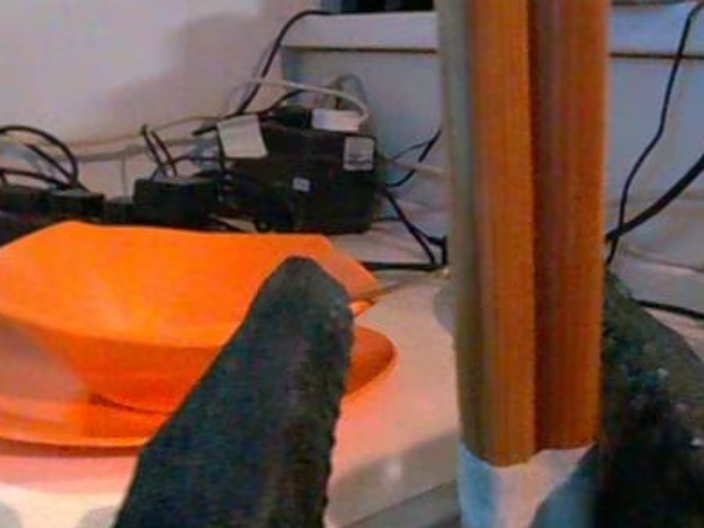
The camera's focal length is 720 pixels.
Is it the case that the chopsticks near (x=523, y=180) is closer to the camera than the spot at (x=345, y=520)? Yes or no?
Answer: Yes
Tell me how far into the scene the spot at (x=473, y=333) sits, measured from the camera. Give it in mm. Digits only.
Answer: 67
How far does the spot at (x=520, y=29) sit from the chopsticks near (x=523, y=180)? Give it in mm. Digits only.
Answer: 13
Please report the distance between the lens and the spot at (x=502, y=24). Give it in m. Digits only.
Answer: 0.061
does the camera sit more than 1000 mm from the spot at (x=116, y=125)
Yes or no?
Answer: No
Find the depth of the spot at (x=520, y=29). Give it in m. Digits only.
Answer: 0.062
